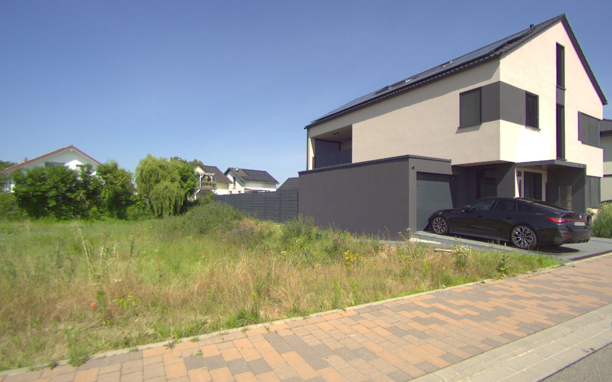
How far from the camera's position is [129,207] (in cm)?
3526

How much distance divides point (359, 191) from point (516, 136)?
6.42m

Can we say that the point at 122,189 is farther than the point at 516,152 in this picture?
Yes

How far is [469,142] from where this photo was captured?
12.5 metres

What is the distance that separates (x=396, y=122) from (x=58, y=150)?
149ft

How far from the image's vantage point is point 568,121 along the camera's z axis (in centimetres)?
1484

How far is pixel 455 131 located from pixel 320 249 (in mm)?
7133

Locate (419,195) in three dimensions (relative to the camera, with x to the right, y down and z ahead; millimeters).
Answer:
(4426, 183, 12618)

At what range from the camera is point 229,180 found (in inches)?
2441

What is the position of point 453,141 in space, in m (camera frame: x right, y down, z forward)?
(5.97, -1.94, 13.06)

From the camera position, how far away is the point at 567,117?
14.7m

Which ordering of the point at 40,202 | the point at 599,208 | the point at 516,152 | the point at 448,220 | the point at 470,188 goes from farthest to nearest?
the point at 40,202 → the point at 599,208 → the point at 470,188 → the point at 516,152 → the point at 448,220

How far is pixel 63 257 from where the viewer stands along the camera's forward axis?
42.7ft

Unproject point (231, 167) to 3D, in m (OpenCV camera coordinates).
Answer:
(-15.99, -4.85, 70.35)

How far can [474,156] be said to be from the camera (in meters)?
12.3

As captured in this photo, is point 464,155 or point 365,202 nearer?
point 464,155

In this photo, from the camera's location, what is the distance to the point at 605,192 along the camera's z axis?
19257 millimetres

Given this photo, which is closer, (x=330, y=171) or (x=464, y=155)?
(x=464, y=155)

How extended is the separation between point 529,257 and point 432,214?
4.93 m

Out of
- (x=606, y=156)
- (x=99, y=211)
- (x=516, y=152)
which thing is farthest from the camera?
(x=99, y=211)

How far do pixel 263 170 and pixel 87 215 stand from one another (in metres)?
45.4

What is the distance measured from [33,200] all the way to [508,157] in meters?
36.9

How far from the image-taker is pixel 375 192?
1328 centimetres
